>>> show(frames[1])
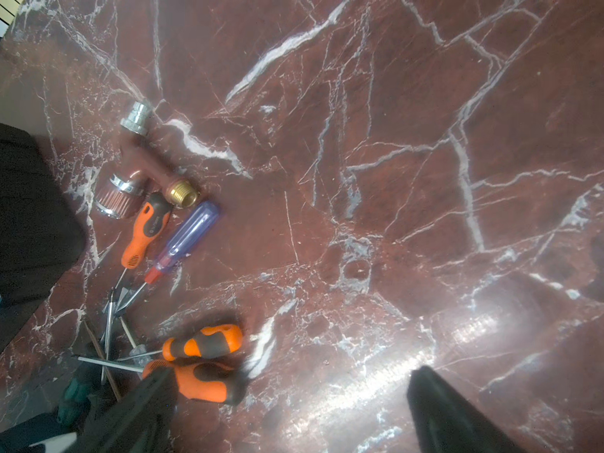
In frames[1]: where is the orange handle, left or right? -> left
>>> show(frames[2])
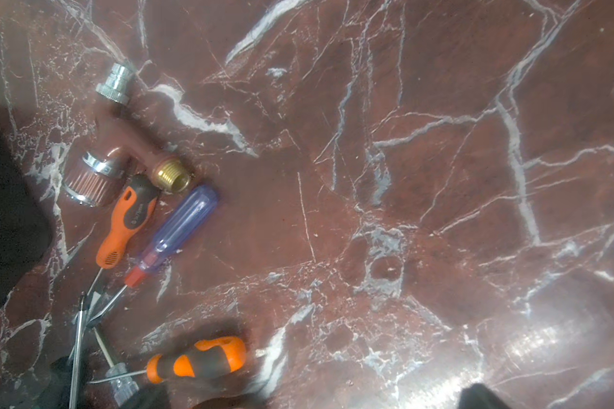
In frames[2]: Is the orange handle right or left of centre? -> left
